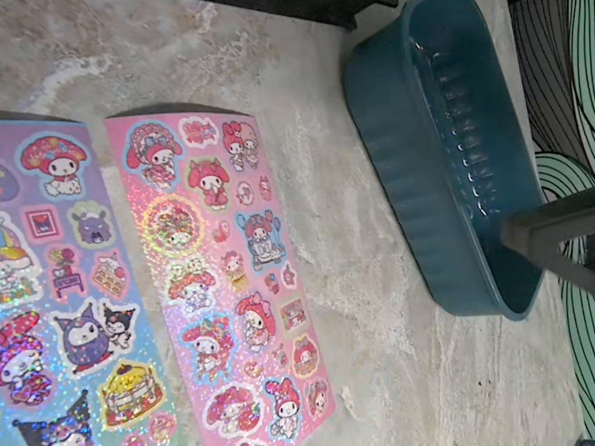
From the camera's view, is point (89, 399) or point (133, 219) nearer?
point (89, 399)

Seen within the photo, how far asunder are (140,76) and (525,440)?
18.36 inches

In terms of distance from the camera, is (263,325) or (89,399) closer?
(89,399)

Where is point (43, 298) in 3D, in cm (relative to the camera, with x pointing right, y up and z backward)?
(-9.1, -2.8, -22.7)

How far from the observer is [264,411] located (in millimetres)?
279

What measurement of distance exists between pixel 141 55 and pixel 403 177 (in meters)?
0.174

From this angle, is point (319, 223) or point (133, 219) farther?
point (319, 223)

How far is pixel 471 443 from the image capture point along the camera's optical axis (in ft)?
1.383

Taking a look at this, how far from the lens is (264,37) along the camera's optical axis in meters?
0.344

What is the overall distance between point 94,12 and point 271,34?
0.109 m

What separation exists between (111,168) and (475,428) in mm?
349

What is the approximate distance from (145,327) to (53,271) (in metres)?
0.043

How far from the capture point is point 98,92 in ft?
0.869

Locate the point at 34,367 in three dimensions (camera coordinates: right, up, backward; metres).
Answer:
(-0.092, -0.051, -0.219)

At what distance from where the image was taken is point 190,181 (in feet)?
0.928

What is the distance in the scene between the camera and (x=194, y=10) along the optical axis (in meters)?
0.311

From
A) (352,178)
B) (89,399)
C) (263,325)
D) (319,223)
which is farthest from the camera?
(352,178)

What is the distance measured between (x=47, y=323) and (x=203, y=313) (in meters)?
0.068

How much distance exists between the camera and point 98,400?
231 mm

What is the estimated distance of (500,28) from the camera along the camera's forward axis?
0.650 m

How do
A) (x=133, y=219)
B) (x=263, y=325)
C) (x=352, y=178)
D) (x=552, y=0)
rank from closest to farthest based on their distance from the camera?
1. (x=133, y=219)
2. (x=263, y=325)
3. (x=352, y=178)
4. (x=552, y=0)

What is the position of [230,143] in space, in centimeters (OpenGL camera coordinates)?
(-3.2, 3.9, -30.4)

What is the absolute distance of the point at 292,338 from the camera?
0.306m
